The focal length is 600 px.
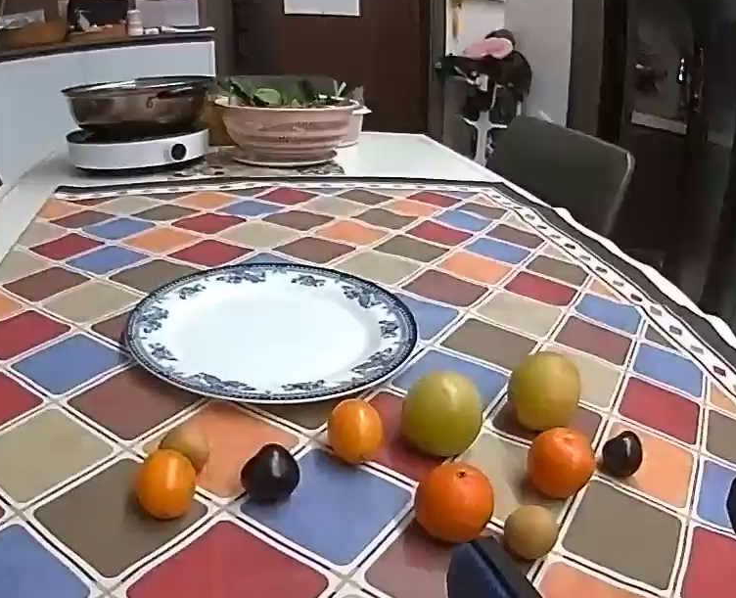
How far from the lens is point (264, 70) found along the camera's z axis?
246.0 centimetres

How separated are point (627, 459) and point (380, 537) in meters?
0.166

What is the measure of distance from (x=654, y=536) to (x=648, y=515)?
18 millimetres

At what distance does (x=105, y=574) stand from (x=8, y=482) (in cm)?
9.3

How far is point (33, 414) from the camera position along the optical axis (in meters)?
0.333

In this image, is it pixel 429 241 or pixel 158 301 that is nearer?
pixel 158 301

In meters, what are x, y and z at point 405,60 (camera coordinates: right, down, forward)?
(0.220, -1.074, 2.592)

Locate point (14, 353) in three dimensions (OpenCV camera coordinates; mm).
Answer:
(-264, 38, 395)

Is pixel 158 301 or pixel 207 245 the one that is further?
pixel 207 245

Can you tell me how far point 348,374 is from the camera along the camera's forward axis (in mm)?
397

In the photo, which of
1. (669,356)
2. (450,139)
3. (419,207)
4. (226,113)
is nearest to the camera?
(669,356)

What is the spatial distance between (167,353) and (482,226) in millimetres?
494

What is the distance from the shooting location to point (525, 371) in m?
0.369

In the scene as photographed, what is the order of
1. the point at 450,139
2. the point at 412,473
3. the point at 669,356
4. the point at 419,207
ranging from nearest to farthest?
the point at 412,473 → the point at 669,356 → the point at 419,207 → the point at 450,139

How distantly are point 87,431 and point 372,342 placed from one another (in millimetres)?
215

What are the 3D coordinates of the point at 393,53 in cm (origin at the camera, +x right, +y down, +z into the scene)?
(16.8, -109.8, 256.8)

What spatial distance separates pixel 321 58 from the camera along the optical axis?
250.3cm

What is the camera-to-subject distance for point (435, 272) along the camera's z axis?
23.88 inches

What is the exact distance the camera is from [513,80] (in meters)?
2.264

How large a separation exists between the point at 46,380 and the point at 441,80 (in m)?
2.426

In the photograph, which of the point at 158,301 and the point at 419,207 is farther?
the point at 419,207

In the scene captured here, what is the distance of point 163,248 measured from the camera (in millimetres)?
615

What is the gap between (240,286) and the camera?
0.518 m
